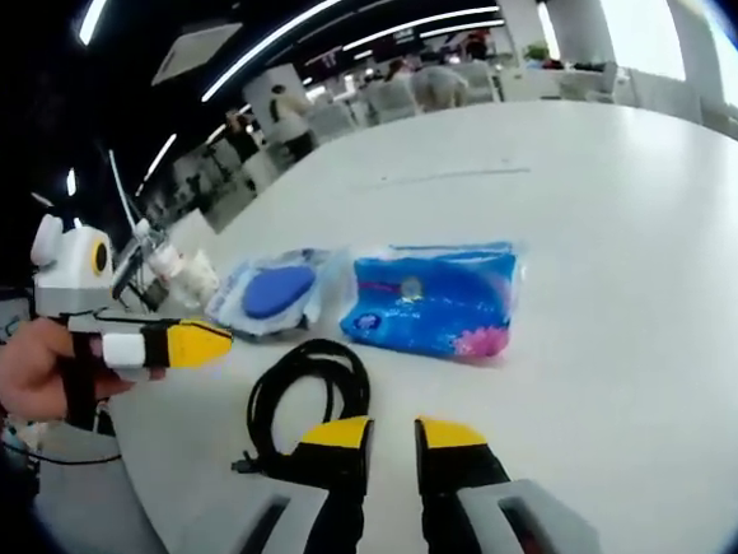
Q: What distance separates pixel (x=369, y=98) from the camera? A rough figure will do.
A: 242 cm
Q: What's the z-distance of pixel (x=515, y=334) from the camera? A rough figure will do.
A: 15 cm
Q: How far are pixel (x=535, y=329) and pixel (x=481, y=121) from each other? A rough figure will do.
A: 59 cm
